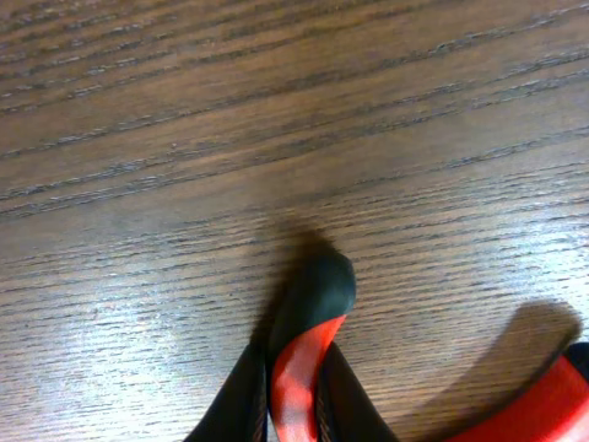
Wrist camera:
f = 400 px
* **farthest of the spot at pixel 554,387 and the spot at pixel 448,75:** the spot at pixel 554,387
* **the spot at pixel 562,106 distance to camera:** 7 cm
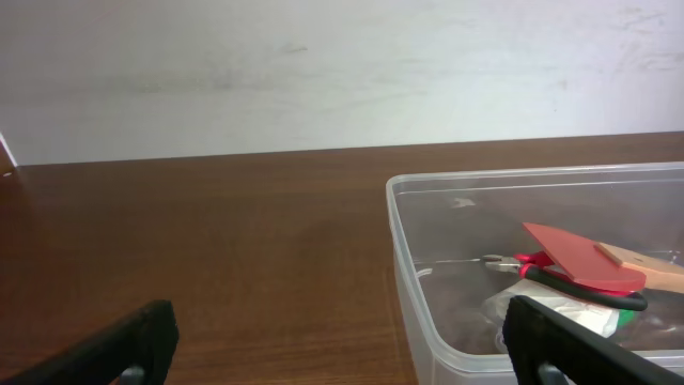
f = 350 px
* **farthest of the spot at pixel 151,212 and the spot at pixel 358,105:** the spot at pixel 358,105
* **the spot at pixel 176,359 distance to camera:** 28 cm
